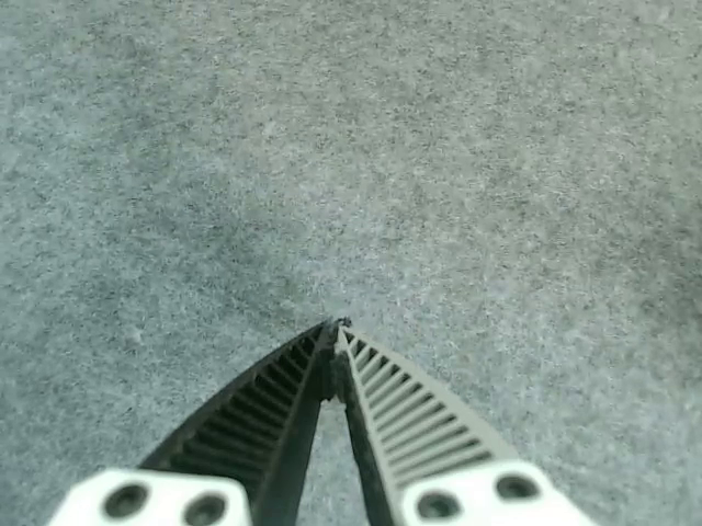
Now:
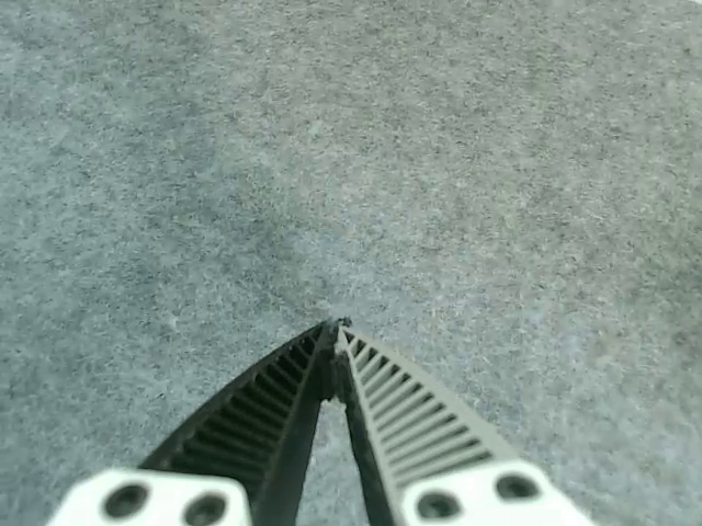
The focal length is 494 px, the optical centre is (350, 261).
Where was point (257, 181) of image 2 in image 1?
[213, 187]
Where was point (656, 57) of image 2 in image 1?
[606, 28]
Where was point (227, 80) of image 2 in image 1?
[177, 90]
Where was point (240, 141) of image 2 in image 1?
[194, 150]
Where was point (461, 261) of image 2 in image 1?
[423, 248]
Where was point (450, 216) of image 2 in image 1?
[409, 205]
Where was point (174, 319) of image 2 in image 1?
[139, 332]
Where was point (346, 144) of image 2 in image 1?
[300, 142]
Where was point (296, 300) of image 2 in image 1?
[260, 303]
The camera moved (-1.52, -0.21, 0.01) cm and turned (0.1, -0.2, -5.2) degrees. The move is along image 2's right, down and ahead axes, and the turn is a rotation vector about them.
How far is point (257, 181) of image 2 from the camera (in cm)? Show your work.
Match in image 1: (213, 187)
Lens distortion: small
With the camera's turn undone = (213, 187) rotated by (-0.1, 0.2, 5.2) degrees = (222, 176)
Disparity in x = 222 - 257 = -35 px
Pixels from centre = 222 - 350 = -128 px
Depth = (focal length · move right - pixels from centre · move ahead) / disparity = (494 · (-1.52) - (-128) · 0.01) / (-35) = (-750.88 - (-1.28)) / (-35) = -749.6 / (-35) = 21.4 cm
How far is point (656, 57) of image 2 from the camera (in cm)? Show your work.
Match in image 1: (606, 28)
Lens distortion: small
With the camera's turn undone = (606, 28) rotated by (-0.1, 0.2, 5.2) degrees = (628, 53)
Disparity in x = 628 - 656 = -28 px
Pixels from centre = 628 - 350 = 278 px
Depth = (focal length · move right - pixels from centre · move ahead) / disparity = (494 · (-1.52) - 278 · 0.01) / (-28) = (-750.88 - 2.78) / (-28) = -753.66 / (-28) = 26.9 cm
